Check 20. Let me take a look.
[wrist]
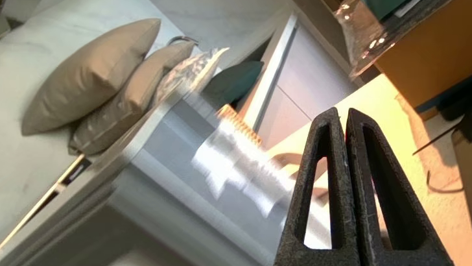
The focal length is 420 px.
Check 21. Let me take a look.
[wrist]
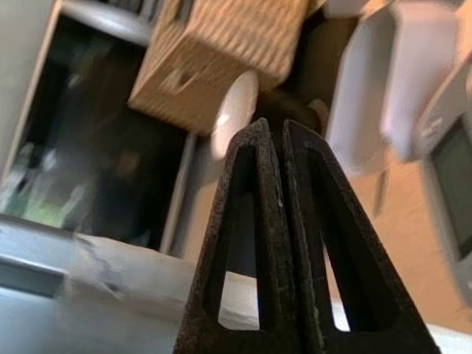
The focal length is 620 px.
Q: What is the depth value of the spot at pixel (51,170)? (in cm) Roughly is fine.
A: 96 centimeters
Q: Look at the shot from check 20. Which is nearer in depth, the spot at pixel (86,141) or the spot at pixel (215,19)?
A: the spot at pixel (86,141)
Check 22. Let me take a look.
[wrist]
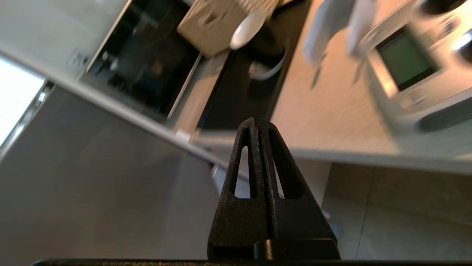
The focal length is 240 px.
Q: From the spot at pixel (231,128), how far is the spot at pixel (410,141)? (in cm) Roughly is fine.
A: 35 centimeters
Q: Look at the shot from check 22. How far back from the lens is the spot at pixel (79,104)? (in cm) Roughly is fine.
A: 48 centimeters
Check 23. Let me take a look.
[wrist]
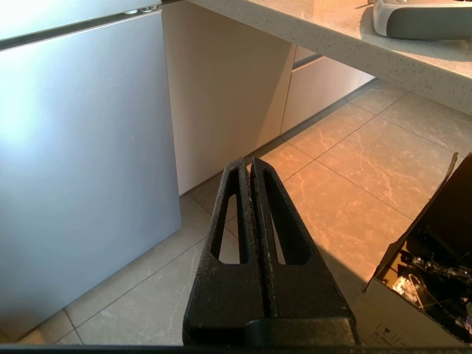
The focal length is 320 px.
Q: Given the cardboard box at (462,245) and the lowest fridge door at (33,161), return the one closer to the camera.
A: the lowest fridge door
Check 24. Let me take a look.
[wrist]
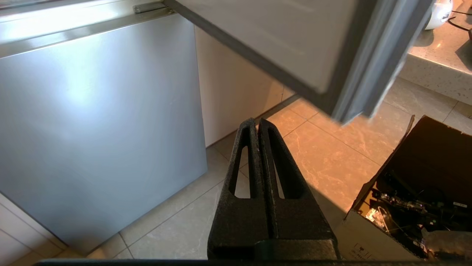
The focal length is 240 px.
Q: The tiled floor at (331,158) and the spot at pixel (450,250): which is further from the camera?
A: the tiled floor at (331,158)
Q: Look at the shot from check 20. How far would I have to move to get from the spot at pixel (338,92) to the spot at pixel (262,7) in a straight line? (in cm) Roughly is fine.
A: 57 centimeters
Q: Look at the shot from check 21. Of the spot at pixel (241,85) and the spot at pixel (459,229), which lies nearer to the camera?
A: the spot at pixel (459,229)
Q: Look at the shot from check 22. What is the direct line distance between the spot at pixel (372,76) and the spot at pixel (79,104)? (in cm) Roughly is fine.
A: 54 centimeters
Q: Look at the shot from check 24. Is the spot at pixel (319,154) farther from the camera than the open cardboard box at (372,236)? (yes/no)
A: yes
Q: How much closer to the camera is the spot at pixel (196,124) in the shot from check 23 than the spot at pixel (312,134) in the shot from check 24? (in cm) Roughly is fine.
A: 37 centimeters
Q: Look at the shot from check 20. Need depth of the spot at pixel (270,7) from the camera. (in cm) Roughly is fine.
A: 208 centimeters
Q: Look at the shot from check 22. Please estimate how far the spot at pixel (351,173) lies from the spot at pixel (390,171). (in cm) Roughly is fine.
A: 17 centimeters
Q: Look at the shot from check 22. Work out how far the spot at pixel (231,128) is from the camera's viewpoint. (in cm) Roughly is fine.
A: 55 centimeters
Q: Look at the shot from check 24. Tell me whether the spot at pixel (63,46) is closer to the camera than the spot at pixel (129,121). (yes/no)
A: yes
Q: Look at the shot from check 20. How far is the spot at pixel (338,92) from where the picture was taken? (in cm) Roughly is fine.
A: 194 centimeters
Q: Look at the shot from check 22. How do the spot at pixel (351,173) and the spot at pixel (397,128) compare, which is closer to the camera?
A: the spot at pixel (397,128)
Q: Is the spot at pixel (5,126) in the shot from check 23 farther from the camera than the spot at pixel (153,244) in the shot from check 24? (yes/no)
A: no
